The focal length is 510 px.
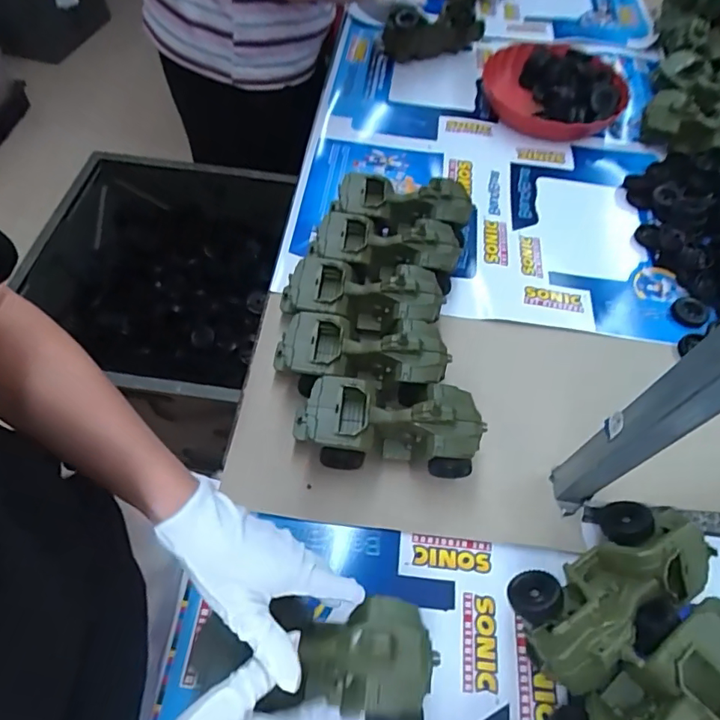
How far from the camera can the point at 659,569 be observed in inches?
16.51

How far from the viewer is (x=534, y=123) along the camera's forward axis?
832mm

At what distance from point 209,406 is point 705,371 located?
1.792 ft

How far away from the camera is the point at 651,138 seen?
0.842 meters

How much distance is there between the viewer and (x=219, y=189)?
2.931ft

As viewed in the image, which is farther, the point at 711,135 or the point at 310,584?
the point at 711,135

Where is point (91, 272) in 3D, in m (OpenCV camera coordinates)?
(-0.470, -0.153, 0.888)

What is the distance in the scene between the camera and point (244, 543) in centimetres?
33.7

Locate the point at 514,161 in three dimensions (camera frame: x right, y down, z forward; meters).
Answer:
(0.245, -0.315, 0.804)

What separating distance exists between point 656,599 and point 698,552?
55 mm

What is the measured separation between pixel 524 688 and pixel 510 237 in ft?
1.805

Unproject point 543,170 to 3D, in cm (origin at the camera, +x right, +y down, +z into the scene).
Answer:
(29.2, -30.2, 80.6)

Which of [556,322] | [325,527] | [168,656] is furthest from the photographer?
[556,322]

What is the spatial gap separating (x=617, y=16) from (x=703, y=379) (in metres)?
1.174

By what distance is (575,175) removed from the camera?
0.808 metres

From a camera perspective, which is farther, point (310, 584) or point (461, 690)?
point (461, 690)

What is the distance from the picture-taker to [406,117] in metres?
0.869

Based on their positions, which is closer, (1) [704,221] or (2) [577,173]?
(1) [704,221]

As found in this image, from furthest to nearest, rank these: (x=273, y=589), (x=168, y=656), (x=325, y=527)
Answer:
(x=325, y=527), (x=168, y=656), (x=273, y=589)

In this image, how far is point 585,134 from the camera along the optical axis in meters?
0.827

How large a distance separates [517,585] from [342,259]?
15.61 inches

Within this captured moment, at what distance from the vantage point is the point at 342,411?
20.94 inches

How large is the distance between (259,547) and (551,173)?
2.398 ft
